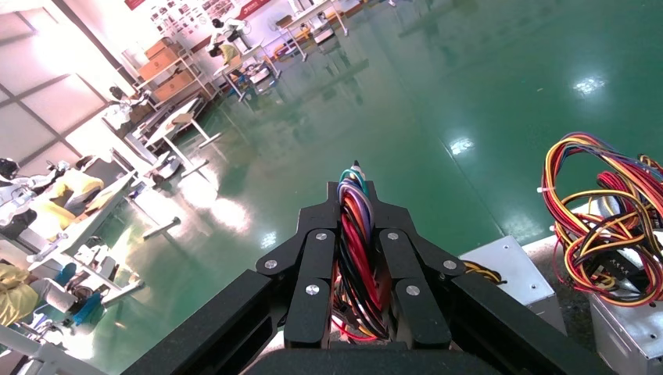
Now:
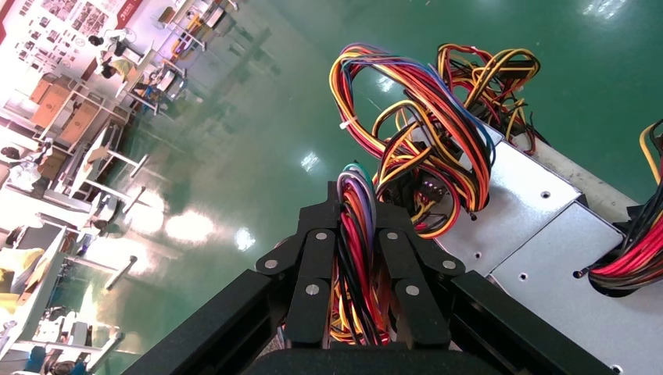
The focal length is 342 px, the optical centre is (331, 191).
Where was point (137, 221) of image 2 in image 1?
[191, 188]
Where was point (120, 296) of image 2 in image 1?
[153, 248]
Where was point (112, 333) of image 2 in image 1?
[133, 279]
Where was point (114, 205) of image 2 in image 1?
[176, 166]
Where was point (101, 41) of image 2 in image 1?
[221, 25]
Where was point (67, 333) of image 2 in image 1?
[98, 263]
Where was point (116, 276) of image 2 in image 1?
[155, 229]
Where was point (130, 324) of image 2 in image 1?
[153, 278]
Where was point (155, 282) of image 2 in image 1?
[189, 249]
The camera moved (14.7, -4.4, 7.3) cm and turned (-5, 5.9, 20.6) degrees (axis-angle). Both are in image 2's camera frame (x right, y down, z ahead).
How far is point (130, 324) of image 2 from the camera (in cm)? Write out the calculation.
Same point in image 1: (153, 278)
Lens distortion: small
Without the rotation = (153, 278) rotated by (5, -5.9, -20.6) degrees = (151, 316)
Parallax in x = 151 - 130 = 21 px
Pixels from centre = 151 - 331 = -180 px
Depth = (focal length * move right - pixels from centre * move ahead) / parallax = (342 * 14.7 - (-180) * 7.3) / 21 = (5027.4 - (-1314)) / 21 = 6341.4 / 21 = 302.0 cm
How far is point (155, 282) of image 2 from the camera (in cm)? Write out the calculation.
Same point in image 1: (189, 249)
Lens distortion: small
Without the rotation = (189, 249) rotated by (5, -5.9, -20.6) degrees = (175, 275)
Parallax in x = 175 - 155 = 20 px
Pixels from centre = 175 - 331 = -156 px
Depth = (focal length * move right - pixels from centre * move ahead) / parallax = (342 * 14.7 - (-156) * 7.3) / 20 = (5027.4 - (-1138.8)) / 20 = 6166.2 / 20 = 308.3 cm
